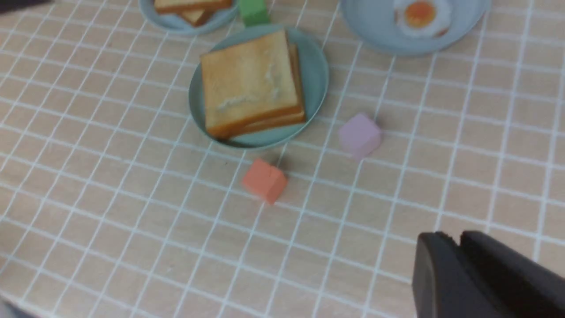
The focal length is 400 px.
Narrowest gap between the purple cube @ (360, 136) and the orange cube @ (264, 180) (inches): 2.9
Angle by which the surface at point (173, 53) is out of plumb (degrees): 90
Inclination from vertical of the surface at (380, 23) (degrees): 88
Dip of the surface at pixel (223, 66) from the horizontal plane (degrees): 4
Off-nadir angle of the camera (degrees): 27
